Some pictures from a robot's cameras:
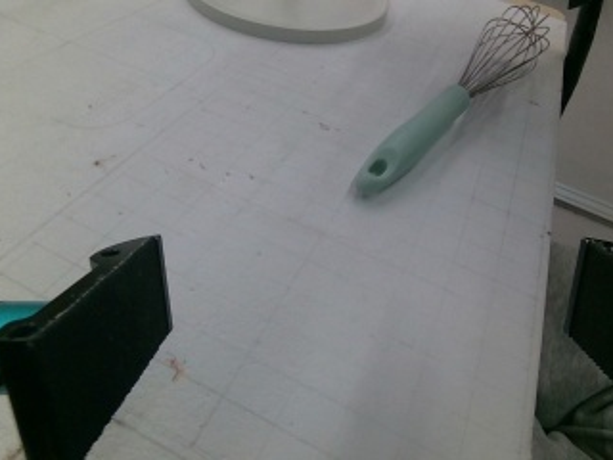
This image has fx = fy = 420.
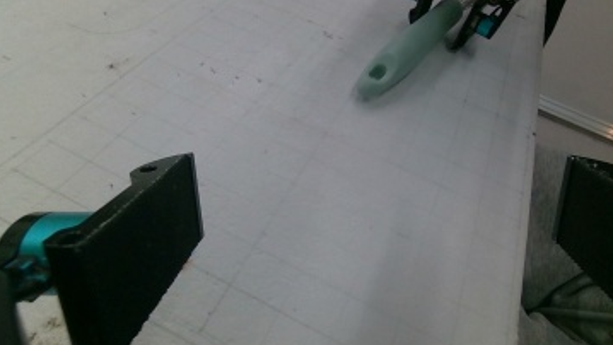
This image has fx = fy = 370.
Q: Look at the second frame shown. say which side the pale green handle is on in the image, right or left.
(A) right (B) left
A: A
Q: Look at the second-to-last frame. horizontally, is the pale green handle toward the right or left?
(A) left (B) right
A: B
